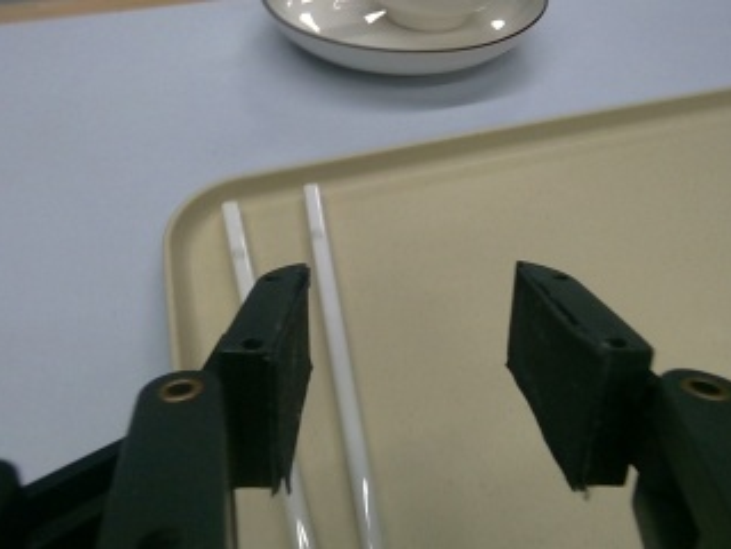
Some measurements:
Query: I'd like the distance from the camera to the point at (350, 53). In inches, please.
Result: It's 10.4 in away.
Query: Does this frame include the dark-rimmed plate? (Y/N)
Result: Y
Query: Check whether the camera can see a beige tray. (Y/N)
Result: Y
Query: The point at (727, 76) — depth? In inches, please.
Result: About 12.1 in.
